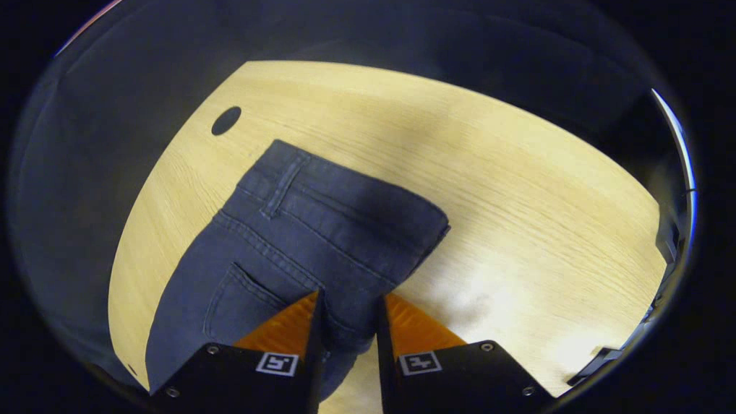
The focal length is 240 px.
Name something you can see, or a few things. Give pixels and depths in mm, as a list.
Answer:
- light wood-grain table (532, 222): 147 mm

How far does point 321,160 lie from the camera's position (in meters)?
0.191

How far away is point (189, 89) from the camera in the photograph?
261 millimetres

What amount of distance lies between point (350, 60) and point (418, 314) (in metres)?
0.634

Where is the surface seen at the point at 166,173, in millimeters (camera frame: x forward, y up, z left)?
(260, 58, 316)

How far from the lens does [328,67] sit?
26.2cm

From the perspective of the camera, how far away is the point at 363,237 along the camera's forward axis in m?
0.154

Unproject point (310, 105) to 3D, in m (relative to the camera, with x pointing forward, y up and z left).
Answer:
(0.235, 0.131, 0.063)

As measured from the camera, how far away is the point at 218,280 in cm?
15.4

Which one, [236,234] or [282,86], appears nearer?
[236,234]

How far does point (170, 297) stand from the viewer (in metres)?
0.156

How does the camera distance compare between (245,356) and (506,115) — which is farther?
(506,115)

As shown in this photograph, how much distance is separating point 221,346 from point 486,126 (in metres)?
0.253

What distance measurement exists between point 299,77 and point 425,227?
27.9cm

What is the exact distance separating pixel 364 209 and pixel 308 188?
51 mm

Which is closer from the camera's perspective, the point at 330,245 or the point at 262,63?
the point at 330,245

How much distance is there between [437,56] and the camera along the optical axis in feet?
1.640

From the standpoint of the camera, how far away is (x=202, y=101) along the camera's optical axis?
11.93 inches
